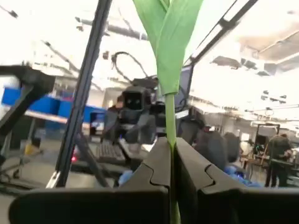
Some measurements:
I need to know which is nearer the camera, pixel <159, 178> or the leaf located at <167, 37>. Pixel <159, 178>
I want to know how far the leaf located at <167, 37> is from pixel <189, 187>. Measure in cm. About 7.3 centimeters
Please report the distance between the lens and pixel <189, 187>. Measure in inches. About 2.7 inches
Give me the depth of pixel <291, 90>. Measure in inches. About 164.0 inches
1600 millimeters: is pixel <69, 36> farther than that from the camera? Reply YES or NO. YES
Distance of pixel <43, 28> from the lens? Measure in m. About 3.591 meters
